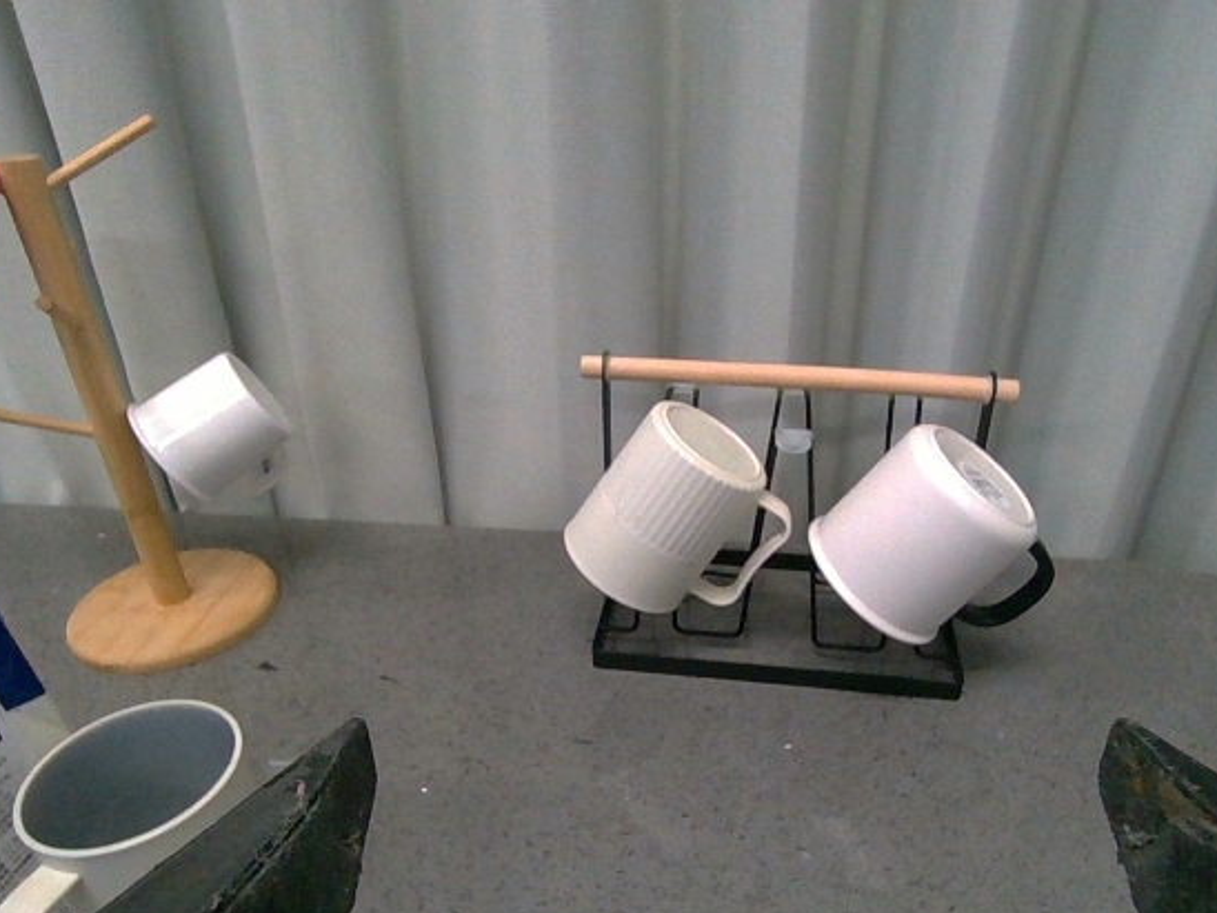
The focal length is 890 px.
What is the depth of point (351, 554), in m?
0.661
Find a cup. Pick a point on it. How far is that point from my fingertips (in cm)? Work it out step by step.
Where the fingertips would meet: at (716, 742), depth ≈ 10.0 cm
Cup: at (682, 487), depth ≈ 46.4 cm
Ahead = object depth − fingertip depth = 46.4 − 10.0 = 36.4 cm
Right of the fingertips ≈ 1.1 cm
Down from the fingertips ≈ -5.2 cm
Distance = √(ahead² + right² + down²) = √(36.4² + 1.1² + (-5.2)²) = 36.8 cm
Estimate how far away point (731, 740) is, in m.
0.495
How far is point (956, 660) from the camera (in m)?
0.535
